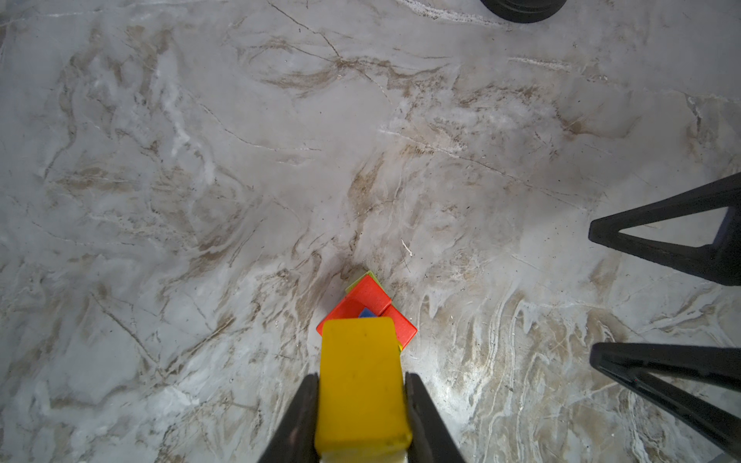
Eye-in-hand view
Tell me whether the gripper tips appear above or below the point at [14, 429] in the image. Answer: above
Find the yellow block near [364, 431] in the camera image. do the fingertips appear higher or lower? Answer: higher
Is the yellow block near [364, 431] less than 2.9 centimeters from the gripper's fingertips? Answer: yes
